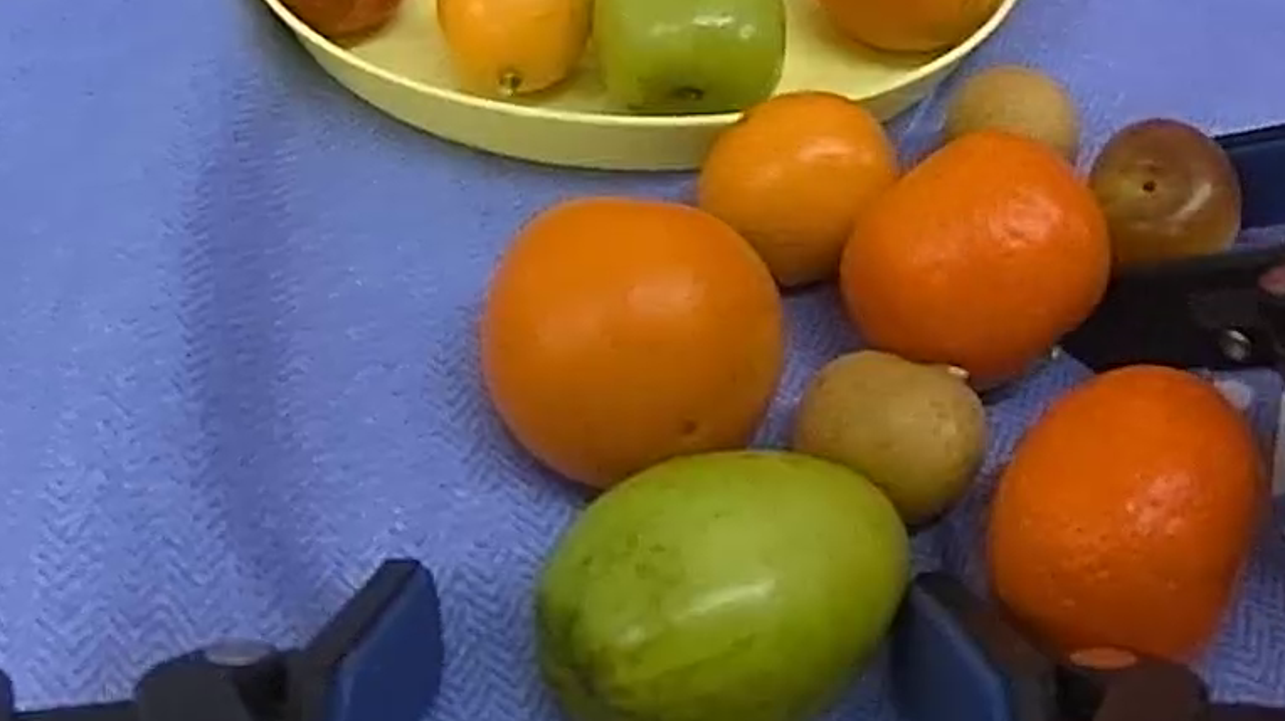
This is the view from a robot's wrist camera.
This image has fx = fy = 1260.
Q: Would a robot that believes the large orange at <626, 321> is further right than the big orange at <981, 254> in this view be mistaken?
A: Yes.
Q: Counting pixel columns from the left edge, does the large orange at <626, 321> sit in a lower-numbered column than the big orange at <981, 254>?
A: Yes.
